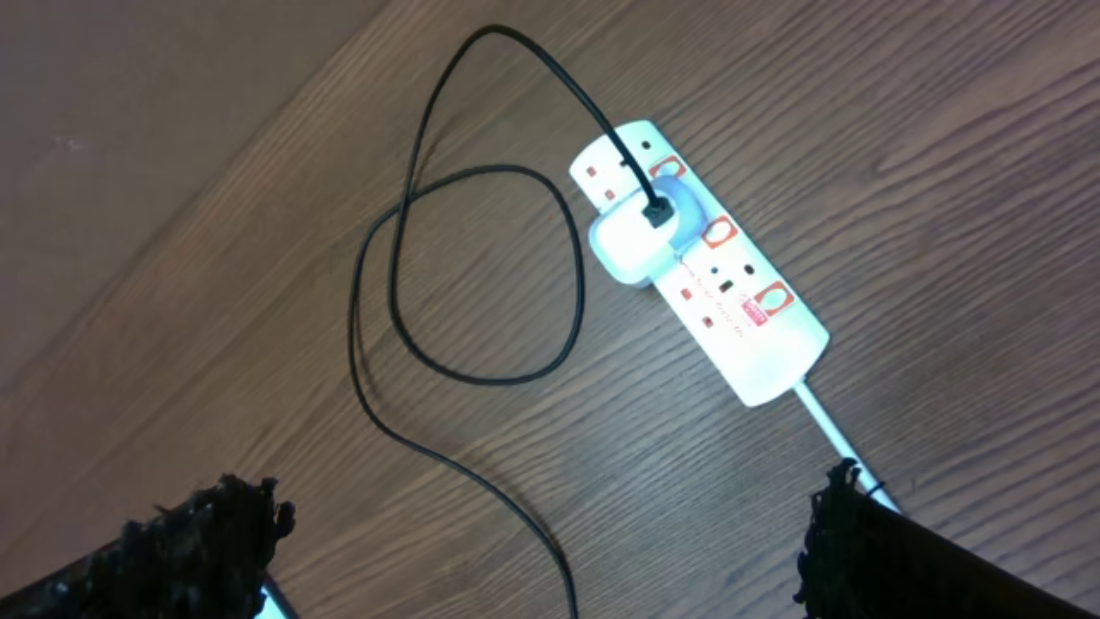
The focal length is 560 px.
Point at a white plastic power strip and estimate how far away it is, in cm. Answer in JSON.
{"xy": [762, 336], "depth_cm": 33.7}
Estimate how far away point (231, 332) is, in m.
0.538
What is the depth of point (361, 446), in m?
0.469
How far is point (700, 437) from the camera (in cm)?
37.1
